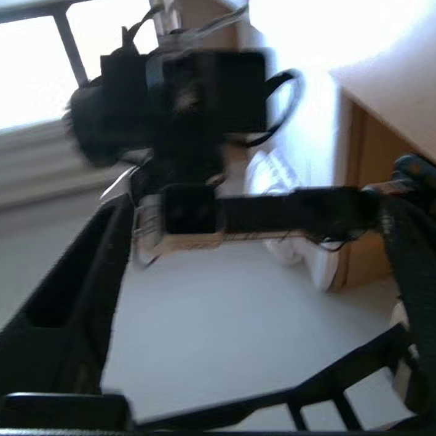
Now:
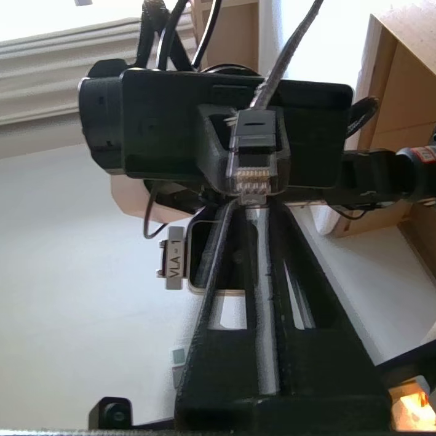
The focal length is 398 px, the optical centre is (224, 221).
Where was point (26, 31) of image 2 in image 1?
[36, 118]
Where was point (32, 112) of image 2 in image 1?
[40, 190]
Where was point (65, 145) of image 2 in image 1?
[70, 219]
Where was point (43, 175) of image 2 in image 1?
[49, 249]
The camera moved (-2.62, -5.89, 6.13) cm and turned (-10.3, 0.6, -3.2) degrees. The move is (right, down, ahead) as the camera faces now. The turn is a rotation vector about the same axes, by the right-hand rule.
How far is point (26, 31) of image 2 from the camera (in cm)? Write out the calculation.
Match in image 1: (36, 118)
Lens distortion: small
Without the rotation = (36, 118) rotated by (10.3, -0.6, 3.2) degrees = (26, 25)
Disparity in y = 25 - 31 = -6 px, too small to triangulate
Depth by eye: about 236.9 cm
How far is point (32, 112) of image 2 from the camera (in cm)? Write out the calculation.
Match in image 1: (40, 190)
Lens distortion: small
Without the rotation = (40, 190) rotated by (10.3, -0.6, 3.2) degrees = (33, 105)
Disparity in y = 105 - 112 = -7 px, too small to triangulate
Depth by eye: about 265.5 cm
